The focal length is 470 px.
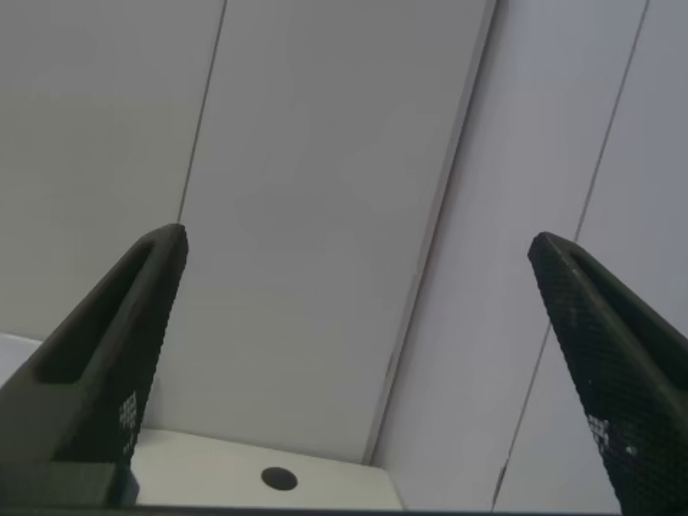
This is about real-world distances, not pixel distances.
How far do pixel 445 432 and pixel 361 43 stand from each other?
0.610 m

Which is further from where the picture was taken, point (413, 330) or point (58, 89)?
point (413, 330)

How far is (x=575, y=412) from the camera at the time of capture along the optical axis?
1.541 feet

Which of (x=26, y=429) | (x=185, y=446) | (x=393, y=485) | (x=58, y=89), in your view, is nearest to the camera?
(x=26, y=429)

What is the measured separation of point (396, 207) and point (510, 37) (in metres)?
0.313

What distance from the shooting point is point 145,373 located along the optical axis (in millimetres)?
96

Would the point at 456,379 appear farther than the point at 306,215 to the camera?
No

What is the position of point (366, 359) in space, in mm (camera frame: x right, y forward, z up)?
(38, 824, -179)

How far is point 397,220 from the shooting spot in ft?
2.620

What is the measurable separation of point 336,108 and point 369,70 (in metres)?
0.080

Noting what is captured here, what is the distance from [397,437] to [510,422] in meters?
0.312

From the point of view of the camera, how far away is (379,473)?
825 mm

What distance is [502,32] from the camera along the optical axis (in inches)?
30.00

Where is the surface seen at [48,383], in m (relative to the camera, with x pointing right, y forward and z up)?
(-0.051, 0.077, -0.022)

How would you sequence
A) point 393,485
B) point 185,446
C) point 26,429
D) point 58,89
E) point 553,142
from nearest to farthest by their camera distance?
1. point 26,429
2. point 553,142
3. point 58,89
4. point 185,446
5. point 393,485

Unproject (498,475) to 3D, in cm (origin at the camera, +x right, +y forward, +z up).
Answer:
(18.2, 55.3, -25.7)

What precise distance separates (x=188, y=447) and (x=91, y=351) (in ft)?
2.440

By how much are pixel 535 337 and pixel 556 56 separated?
36.5 cm

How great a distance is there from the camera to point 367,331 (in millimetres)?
818

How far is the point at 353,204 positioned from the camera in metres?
0.779

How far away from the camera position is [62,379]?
3.13 inches

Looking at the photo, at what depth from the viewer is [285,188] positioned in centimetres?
75.5
